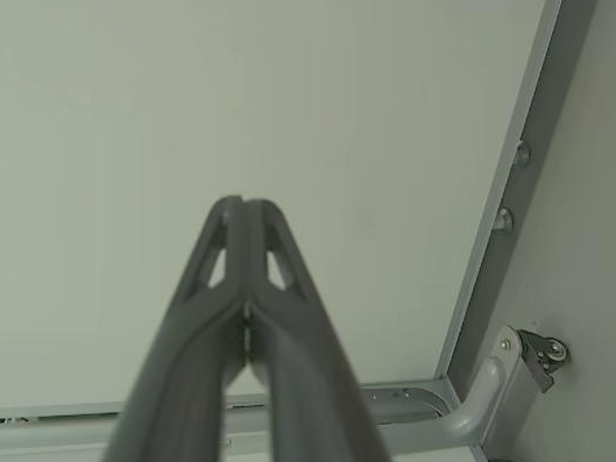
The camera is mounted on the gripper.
Which is further into the scene, point x=296, y=93 or point x=93, y=345? point x=93, y=345
What's the range from the camera to point x=524, y=409 in millimetres? Roughly is fine. 887
What's the additional depth of point x=578, y=114 compared with point x=100, y=80 in millimetres? Roughly is fine. 142
What's the depth to point x=33, y=284 in millimetres? Roughly is fine. 716
Give me the depth of point x=488, y=213. In millimetres, please. Roughly is fine. 807
Point x=93, y=345 from point x=524, y=409, distance in millimetres? Roughly is fine. 620
If I drew a straight line from point x=488, y=213 to point x=296, y=93, how long would it be in millimetres? Roughly is fine. 327
